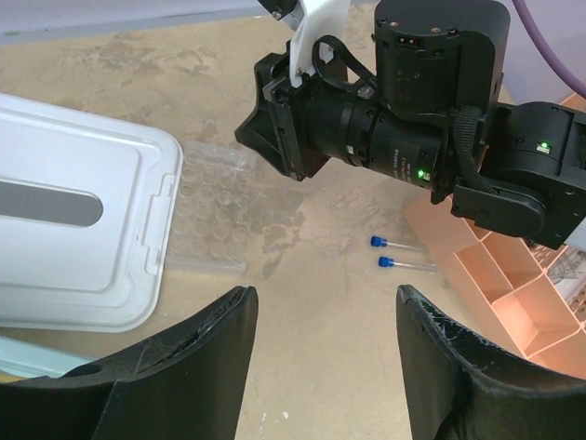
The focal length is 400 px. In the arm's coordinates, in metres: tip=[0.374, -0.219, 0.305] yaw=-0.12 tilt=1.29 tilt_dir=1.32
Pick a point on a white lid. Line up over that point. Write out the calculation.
White lid: at (62, 174)
Going straight down, the gripper lands at: (222, 365)
Offset right in the image: about -0.171 m
Offset up in the image: about 0.163 m
Image right, in the arm's axes = (cos(yaw), sin(yaw)) = (cos(-0.12), sin(-0.12)) = (0.993, -0.120)
Image up, in the arm's axes = (-sin(yaw), cos(yaw)) = (0.120, 0.993)
Move = offset right * image right + offset up * image up = -0.171 * (0.993, -0.120) + 0.163 * (0.120, 0.993) = (-0.150, 0.182) m
Goal = tip + move = (0.374, -0.219) + (-0.150, 0.182) = (0.224, -0.037) m
Distance to move = sqrt((-0.150)^2 + 0.182^2) = 0.236 m
Lined up to begin with (within 0.02 m)? 0.236 >= 0.02, so no
